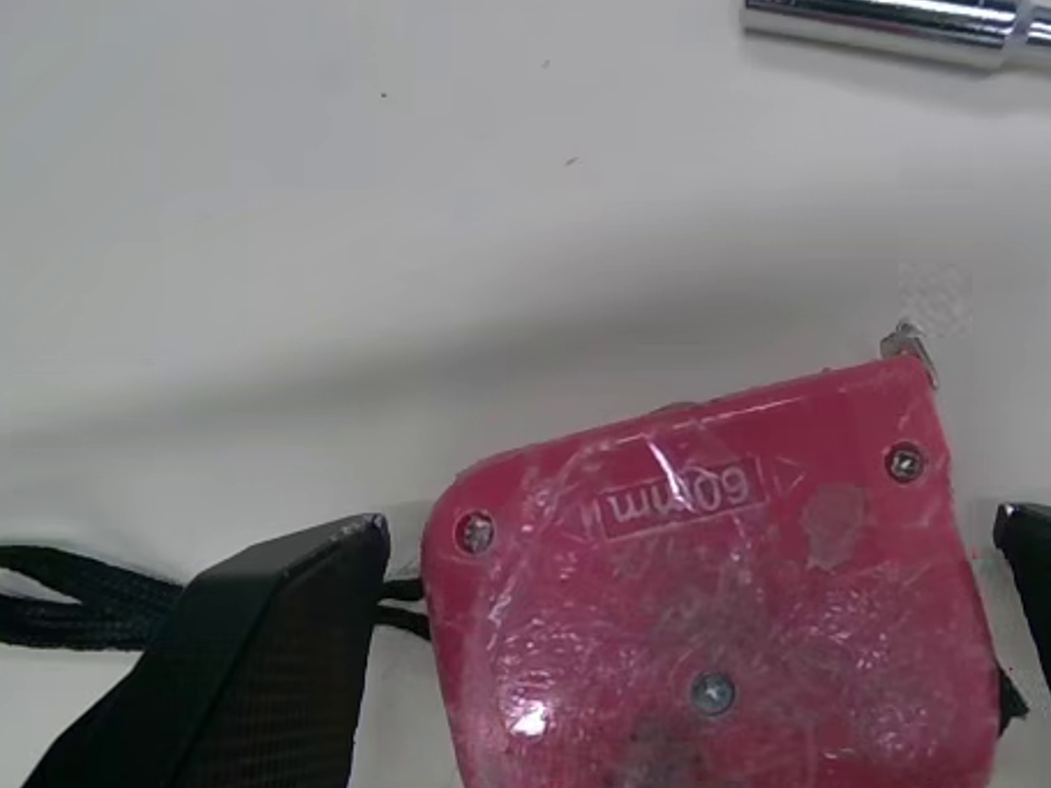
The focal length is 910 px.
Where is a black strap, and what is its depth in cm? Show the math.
Position in the image: (112, 608)
Endpoints: (19, 646), (43, 548)
Size in the image = sqrt((43 - 19)^2 + (646 - 548)^2) = 101 px
Real size: about 1.3 cm
Depth = focal length * real size / size in the image = 910 * 1.3 / 101 = 11.7 cm
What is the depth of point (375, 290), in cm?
12.4
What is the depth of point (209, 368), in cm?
12.2
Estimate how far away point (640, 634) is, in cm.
9.3
